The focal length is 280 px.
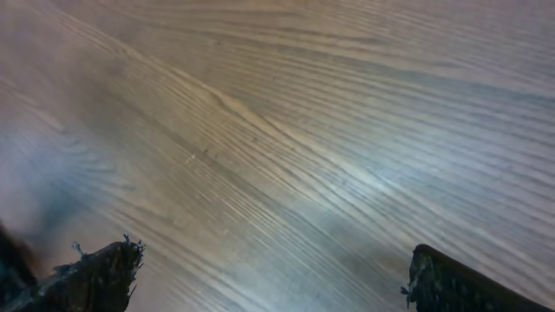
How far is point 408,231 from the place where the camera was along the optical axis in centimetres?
24.2

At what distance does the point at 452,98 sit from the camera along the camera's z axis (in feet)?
0.803

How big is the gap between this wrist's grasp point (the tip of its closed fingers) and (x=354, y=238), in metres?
0.183

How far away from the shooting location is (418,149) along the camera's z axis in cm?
24.8

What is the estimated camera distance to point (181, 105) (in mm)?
359

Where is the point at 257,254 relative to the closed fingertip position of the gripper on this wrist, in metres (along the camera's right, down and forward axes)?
(-0.018, 0.068, 0.195)

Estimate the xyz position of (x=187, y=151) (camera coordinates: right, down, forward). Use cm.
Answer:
(-10.7, -0.4, 34.4)

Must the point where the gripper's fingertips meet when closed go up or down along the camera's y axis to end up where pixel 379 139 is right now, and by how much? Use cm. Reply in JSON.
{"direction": "up", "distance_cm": 4.8}

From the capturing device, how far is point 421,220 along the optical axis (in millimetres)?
239

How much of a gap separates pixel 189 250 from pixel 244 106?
7.00 inches

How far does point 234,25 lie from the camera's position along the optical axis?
0.348 metres

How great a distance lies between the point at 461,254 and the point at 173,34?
0.414m

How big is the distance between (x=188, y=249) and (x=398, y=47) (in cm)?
30.9

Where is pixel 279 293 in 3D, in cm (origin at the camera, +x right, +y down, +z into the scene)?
(0.5, 13.6, 27.5)

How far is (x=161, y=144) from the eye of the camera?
362 millimetres

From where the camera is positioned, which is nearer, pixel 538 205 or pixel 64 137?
pixel 538 205

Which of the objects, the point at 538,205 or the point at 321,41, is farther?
the point at 321,41

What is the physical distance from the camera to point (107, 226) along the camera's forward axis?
0.376 meters

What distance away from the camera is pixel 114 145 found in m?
0.395

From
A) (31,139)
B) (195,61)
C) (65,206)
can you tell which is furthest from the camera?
(31,139)

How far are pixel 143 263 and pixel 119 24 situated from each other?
0.356 metres

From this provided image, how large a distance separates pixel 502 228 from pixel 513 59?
139mm

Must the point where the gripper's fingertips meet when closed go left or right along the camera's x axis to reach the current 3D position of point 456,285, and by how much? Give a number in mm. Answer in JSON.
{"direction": "right", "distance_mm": 47}

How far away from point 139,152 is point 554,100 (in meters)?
0.431

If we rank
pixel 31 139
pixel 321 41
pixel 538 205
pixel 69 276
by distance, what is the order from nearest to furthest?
pixel 69 276 → pixel 538 205 → pixel 321 41 → pixel 31 139

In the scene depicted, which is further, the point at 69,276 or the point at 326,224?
the point at 326,224

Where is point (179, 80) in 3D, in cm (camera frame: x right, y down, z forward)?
(-12.4, -9.7, 36.7)
